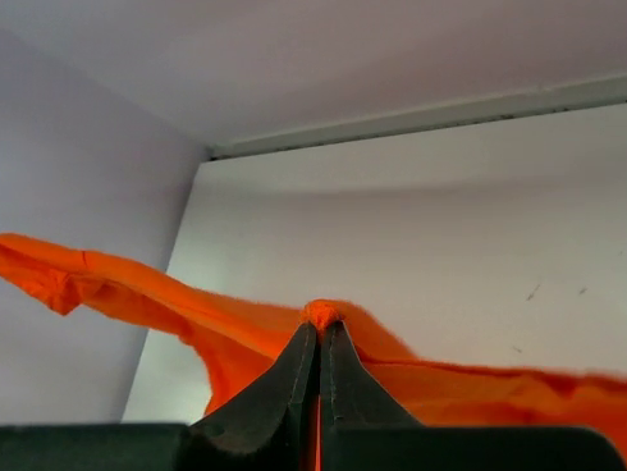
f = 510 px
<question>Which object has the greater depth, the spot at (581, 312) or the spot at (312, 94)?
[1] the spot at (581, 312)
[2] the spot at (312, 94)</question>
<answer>2</answer>
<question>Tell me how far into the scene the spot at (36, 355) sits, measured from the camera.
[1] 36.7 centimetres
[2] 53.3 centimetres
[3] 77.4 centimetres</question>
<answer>3</answer>
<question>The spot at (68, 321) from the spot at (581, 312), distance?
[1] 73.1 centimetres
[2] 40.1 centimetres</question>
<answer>1</answer>
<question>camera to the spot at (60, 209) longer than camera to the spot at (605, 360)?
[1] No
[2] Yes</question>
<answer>2</answer>
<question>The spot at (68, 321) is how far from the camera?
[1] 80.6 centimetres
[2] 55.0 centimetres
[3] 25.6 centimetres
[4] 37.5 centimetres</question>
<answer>1</answer>
